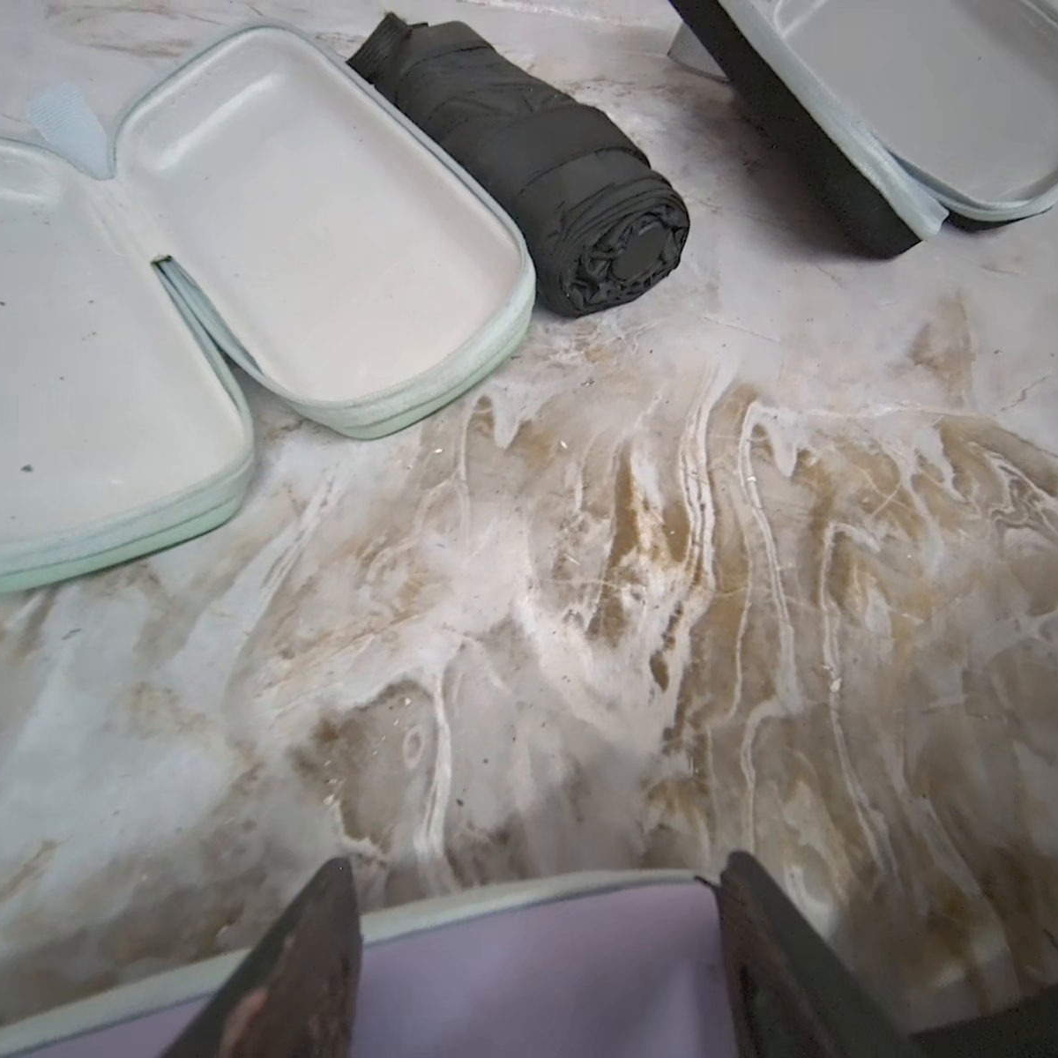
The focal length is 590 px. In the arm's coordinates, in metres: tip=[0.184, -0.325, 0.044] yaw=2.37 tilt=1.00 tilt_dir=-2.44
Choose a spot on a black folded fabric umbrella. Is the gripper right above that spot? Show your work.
Black folded fabric umbrella: pixel (532, 173)
Spot straight below the gripper: (518, 894)
Gap right in the image ≈ -0.003 m
Gap up in the image ≈ 0.195 m
Image right, in the arm's axes = (cos(yaw), sin(yaw)) = (cos(2.37), sin(2.37)) = (-0.717, 0.697)
Image up, in the arm's axes = (-sin(yaw), cos(yaw)) = (-0.697, -0.717)
Move = gap right × image right + gap up × image up = -0.003 × (-0.717, 0.697) + 0.195 × (-0.697, -0.717) = (-0.134, -0.142) m
Target = tip + move = (0.184, -0.325) + (-0.134, -0.142) = (0.050, -0.467) m
Length of the move = √((-0.134)² + (-0.142)²) = 0.195 m
Lined up (within 0.02 m)? 0.195 ≥ 0.02, so no
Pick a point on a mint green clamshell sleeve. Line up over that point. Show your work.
Mint green clamshell sleeve: pixel (121, 302)
Spot straight below the gripper: (518, 894)
Gap right in the image ≈ -0.129 m
Gap up in the image ≈ 0.155 m
Image right, in the arm's axes = (cos(yaw), sin(yaw)) = (cos(2.37), sin(2.37)) = (-0.717, 0.697)
Image up, in the arm's axes = (-sin(yaw), cos(yaw)) = (-0.697, -0.717)
Move = gap right × image right + gap up × image up = -0.129 × (-0.717, 0.697) + 0.155 × (-0.697, -0.717) = (-0.016, -0.201) m
Target = tip + move = (0.184, -0.325) + (-0.016, -0.201) = (0.168, -0.526) m
Length of the move = √((-0.016)² + (-0.201)²) = 0.202 m
Lined up before the move (within 0.02 m)? 0.202 ≥ 0.02, so no
